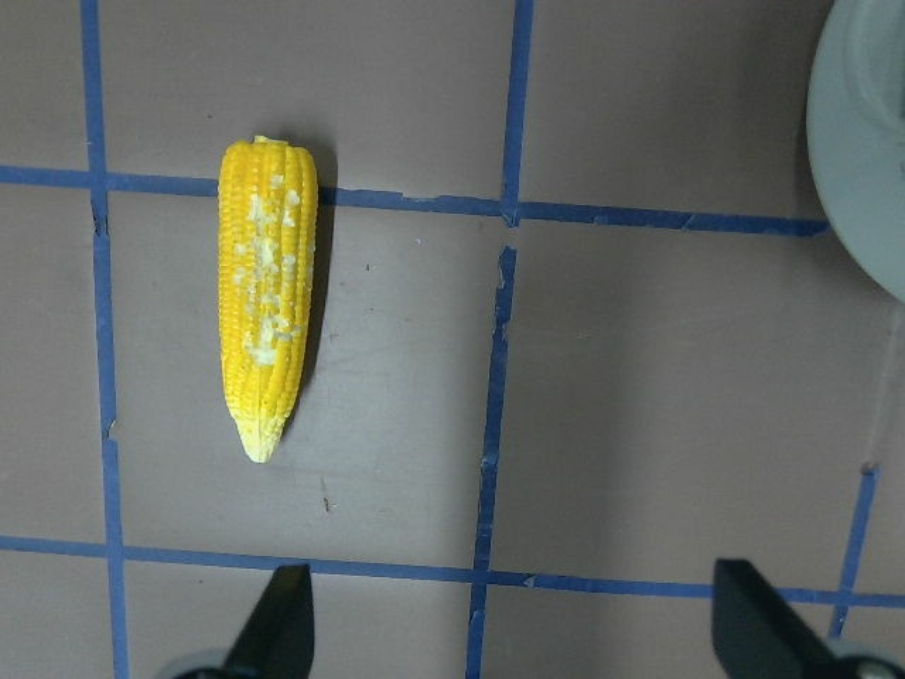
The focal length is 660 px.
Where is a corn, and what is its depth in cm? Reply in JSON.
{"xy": [269, 180], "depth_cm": 32.9}
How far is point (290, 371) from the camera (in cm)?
36.3
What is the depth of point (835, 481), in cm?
41.1
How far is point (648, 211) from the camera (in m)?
0.375
